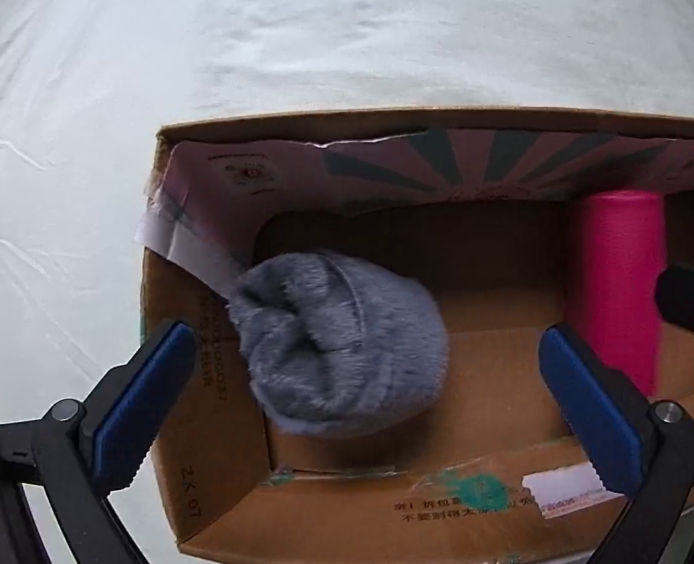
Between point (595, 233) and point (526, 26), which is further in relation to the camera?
point (526, 26)

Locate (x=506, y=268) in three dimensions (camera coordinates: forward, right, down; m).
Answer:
(0.217, 0.089, -0.006)

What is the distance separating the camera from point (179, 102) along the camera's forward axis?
0.250m

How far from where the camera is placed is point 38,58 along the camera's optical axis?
0.905 feet

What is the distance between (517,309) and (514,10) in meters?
0.208

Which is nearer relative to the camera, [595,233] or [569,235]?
[595,233]

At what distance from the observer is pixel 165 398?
98mm

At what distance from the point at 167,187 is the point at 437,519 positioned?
0.571 feet

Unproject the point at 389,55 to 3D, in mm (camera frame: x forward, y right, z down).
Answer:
(235, 27, -145)

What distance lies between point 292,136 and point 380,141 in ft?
0.109

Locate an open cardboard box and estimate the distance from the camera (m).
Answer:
(209, 499), 0.156 m

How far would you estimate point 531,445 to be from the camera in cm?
20.6

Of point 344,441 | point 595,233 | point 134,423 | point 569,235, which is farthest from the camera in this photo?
point 344,441

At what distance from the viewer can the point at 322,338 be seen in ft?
0.502

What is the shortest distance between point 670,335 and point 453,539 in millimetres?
185

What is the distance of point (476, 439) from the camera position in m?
0.214

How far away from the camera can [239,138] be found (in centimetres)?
14.7

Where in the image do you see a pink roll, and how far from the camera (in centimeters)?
(618, 286), 16.6 centimeters

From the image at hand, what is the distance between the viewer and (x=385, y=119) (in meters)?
0.137
